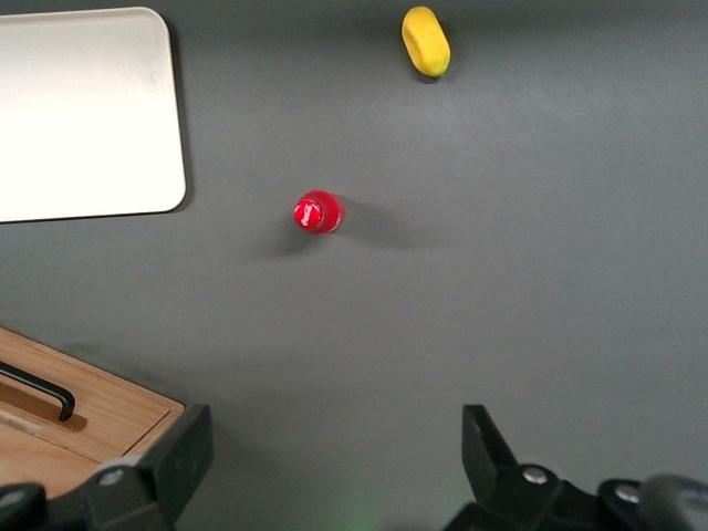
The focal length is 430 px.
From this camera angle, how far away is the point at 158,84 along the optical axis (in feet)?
1.900

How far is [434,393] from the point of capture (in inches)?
25.15

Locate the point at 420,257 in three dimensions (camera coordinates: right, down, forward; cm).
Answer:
(8.9, -1.3, 61.3)

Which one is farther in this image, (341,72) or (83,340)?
(83,340)

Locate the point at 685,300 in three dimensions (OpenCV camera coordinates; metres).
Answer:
(0.484, 0.051, 0.626)

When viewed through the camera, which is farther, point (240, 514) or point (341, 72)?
point (240, 514)

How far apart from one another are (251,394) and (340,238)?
0.269m

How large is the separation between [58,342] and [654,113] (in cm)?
91.9

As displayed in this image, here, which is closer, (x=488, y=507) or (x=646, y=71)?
(x=488, y=507)

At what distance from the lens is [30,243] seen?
0.605m

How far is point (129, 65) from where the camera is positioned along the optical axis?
57.5 centimetres

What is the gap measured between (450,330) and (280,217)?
0.296 metres

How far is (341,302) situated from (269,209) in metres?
0.168

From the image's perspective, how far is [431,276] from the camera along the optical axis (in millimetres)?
617

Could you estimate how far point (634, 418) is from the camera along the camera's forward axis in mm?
648

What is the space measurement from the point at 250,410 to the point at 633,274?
0.602 m

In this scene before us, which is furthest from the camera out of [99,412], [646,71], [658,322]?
[658,322]

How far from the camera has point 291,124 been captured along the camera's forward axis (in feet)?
1.932

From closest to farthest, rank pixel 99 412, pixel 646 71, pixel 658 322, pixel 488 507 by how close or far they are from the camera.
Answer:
pixel 488 507
pixel 99 412
pixel 646 71
pixel 658 322

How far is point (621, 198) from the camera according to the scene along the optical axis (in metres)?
0.606

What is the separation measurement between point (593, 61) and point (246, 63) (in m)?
0.478

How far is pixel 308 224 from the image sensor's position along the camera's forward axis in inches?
17.41

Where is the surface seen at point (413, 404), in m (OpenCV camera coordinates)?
(0.082, 0.208, 0.641)
